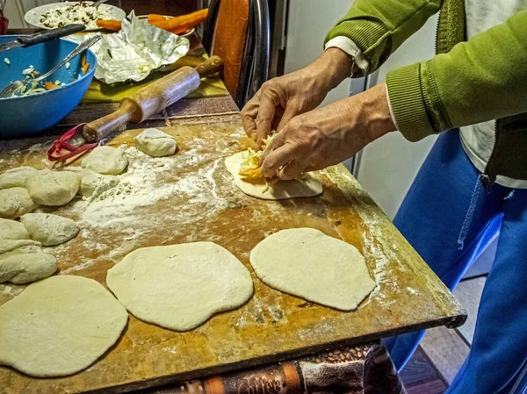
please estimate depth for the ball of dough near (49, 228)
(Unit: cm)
94.2 centimetres.
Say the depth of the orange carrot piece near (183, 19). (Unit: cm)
156.4 centimetres.
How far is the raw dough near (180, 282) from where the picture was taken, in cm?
90.4 centimetres.
